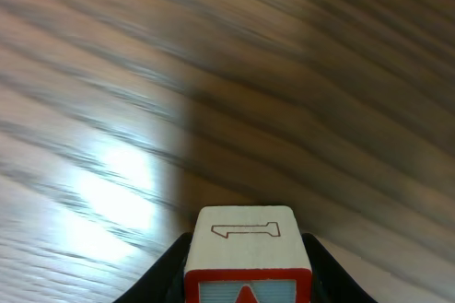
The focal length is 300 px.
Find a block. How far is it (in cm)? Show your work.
Position in the image: (248, 272)
Endpoints: (188, 257), (307, 257)
Size in the image = 307 - 188 = 119 px
Real size ≈ 3.0 cm
Depth = focal length * real size / size in the image = 300 * 3.0 / 119 = 7.6 cm
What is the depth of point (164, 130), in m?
0.090
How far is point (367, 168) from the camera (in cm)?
9.7
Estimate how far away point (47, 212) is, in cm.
9.3
